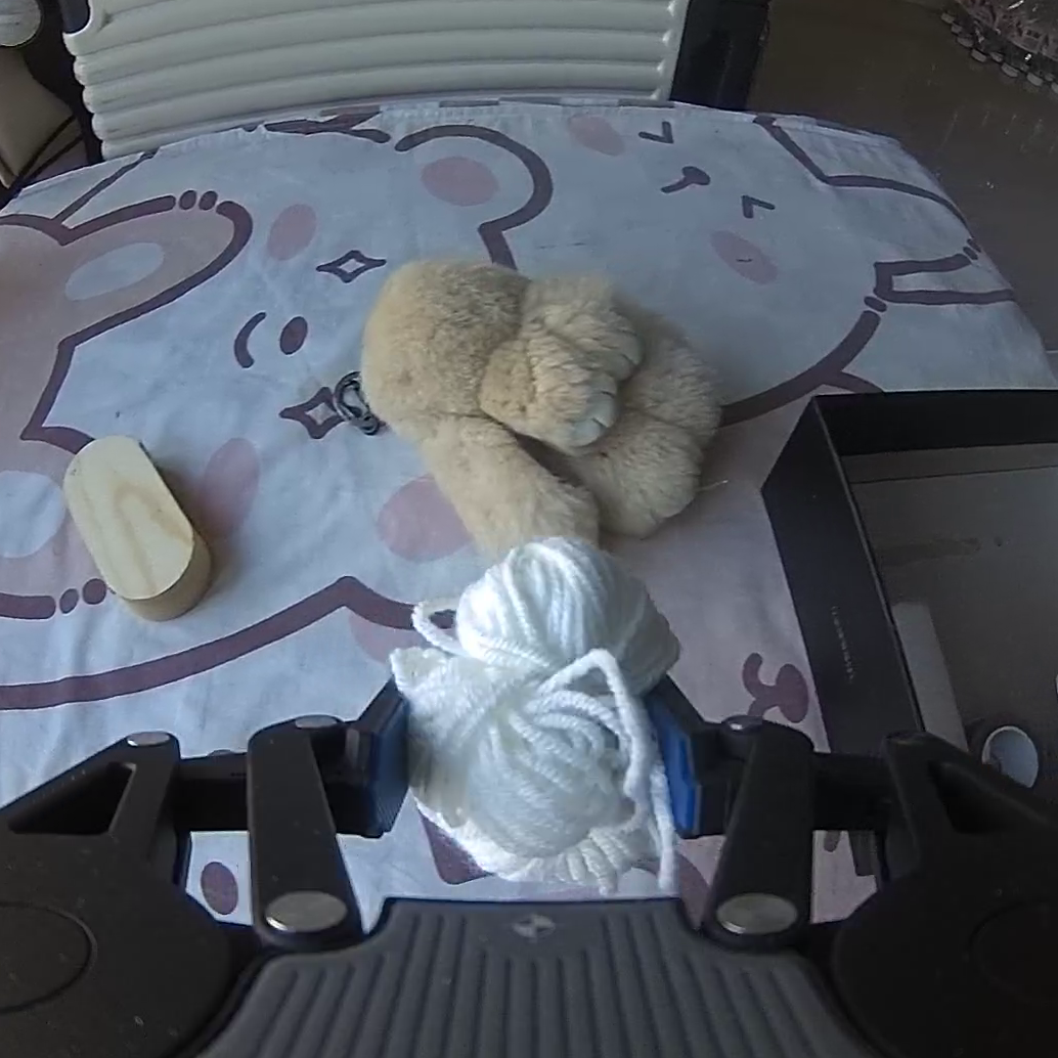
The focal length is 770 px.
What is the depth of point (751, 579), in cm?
31.4
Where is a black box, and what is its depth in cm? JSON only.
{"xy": [829, 573], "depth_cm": 27.5}
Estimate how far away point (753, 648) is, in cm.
29.9
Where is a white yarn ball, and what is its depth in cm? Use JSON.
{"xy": [547, 686], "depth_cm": 12.5}
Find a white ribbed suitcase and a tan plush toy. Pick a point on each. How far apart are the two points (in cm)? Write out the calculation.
White ribbed suitcase: pixel (390, 11), depth: about 40.7 cm
Tan plush toy: pixel (533, 401), depth: about 28.1 cm
Offset across the image: about 29.4 cm
Depth offset = 40.7 - 28.1 = 12.6 cm
Distance = sqrt(offset across the image^2 + depth offset^2) = sqrt(29.4^2 + 12.6^2) = 32.0 cm
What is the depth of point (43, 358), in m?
0.366
